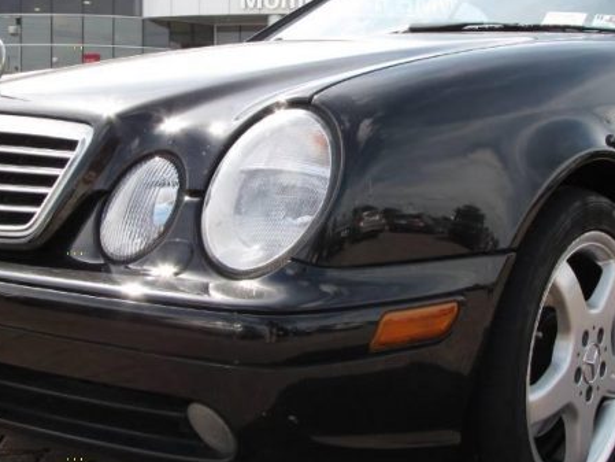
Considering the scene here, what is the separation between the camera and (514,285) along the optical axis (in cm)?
172

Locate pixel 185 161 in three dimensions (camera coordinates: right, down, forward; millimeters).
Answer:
(-233, -135, 1647)

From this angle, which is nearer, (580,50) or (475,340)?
(475,340)

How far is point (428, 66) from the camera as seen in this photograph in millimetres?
1803

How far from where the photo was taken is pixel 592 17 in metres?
2.59

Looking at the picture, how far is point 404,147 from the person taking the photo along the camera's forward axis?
161 centimetres

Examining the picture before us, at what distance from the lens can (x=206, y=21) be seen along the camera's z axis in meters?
35.5

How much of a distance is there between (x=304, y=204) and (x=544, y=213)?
0.58 metres

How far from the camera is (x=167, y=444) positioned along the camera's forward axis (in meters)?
1.60

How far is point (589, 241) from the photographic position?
1971 mm

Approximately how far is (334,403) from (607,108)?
3.44 feet

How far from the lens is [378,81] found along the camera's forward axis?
5.60 feet

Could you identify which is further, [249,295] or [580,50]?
[580,50]

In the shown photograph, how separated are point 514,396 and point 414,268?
1.21 feet

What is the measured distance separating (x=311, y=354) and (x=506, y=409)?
18.9 inches

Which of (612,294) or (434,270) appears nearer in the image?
(434,270)

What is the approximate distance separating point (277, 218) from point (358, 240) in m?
0.15

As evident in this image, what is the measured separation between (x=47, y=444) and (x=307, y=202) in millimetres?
712

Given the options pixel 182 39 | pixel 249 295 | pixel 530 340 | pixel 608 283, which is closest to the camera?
pixel 249 295

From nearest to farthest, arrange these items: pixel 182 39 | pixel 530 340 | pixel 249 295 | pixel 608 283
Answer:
pixel 249 295 < pixel 530 340 < pixel 608 283 < pixel 182 39

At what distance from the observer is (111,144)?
1.71 meters

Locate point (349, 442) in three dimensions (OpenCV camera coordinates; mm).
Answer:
(78, 384, 1582)

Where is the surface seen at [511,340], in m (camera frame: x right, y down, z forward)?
(0.41, 0.22, 1.70)
